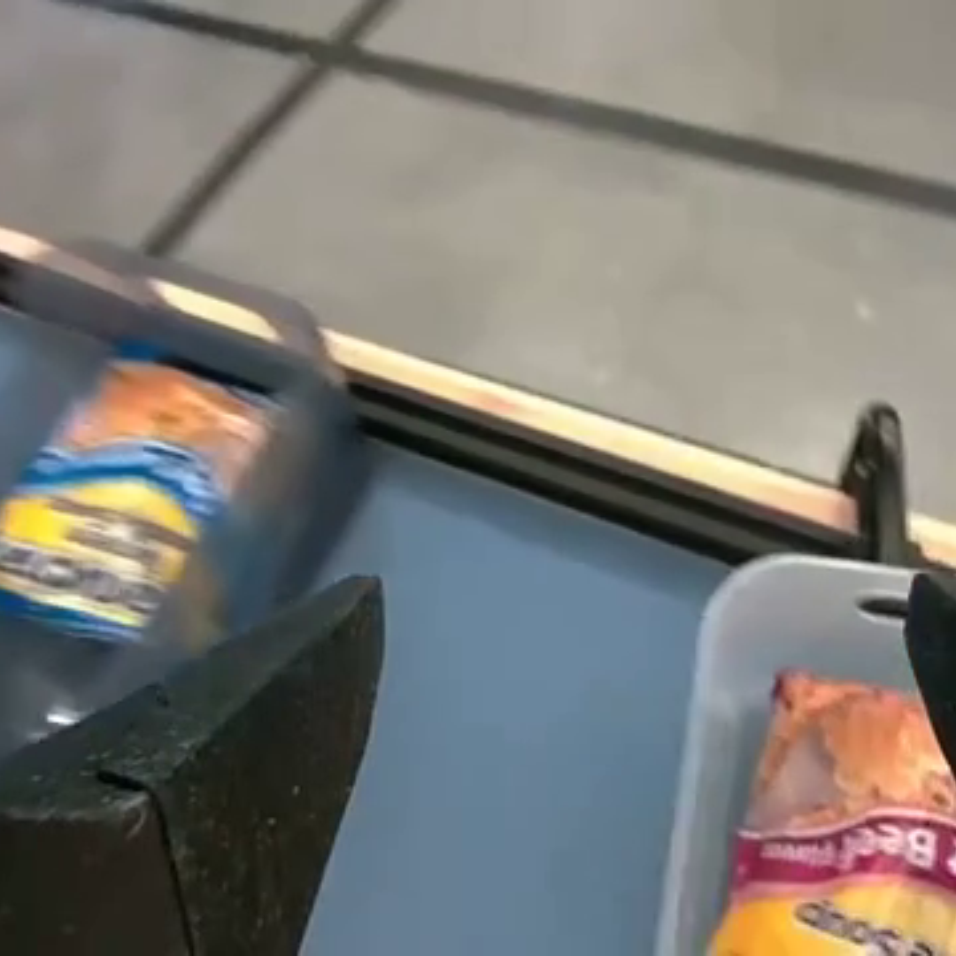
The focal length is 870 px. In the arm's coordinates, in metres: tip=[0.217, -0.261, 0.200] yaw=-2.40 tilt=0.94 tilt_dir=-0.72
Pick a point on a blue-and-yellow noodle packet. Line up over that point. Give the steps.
Blue-and-yellow noodle packet: at (115, 503)
Spot straight below the gripper: (707, 870)
Offset right in the picture ≈ -0.205 m
Offset up in the picture ≈ 0.120 m
Picture right, in the arm's axes = (cos(yaw), sin(yaw)) = (cos(-2.40), sin(-2.40)) = (-0.737, -0.675)
Picture up, in the arm's axes = (-sin(yaw), cos(yaw)) = (0.675, -0.737)
Move = offset right × picture right + offset up × picture up = -0.205 × (-0.737, -0.675) + 0.120 × (0.675, -0.737) = (0.232, 0.050) m
Goal = tip + move = (0.217, -0.261) + (0.232, 0.050) = (0.449, -0.211) m
Length of the move = √(0.232² + 0.050²) = 0.237 m
Lined up before moving (within 0.02 m)? 0.237 ≥ 0.02, so no
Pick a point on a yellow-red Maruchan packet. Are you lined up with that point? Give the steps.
Yellow-red Maruchan packet: at (864, 867)
Spot straight below the gripper: (707, 870)
Offset right in the picture ≈ 0.039 m
Offset up in the picture ≈ -0.007 m
Picture right, in the arm's axes = (cos(yaw), sin(yaw)) = (cos(-2.40), sin(-2.40)) = (-0.737, -0.675)
Picture up, in the arm's axes = (-sin(yaw), cos(yaw)) = (0.675, -0.737)
Move = offset right × picture right + offset up × picture up = 0.039 × (-0.737, -0.675) + (-0.007) × (0.675, -0.737) = (-0.033, -0.021) m
Goal = tip + move = (0.217, -0.261) + (-0.033, -0.021) = (0.184, -0.282) m
Length of the move = √((-0.033)² + (-0.021)²) = 0.039 m
Lined up (within 0.02 m)? 0.039 ≥ 0.02, so no
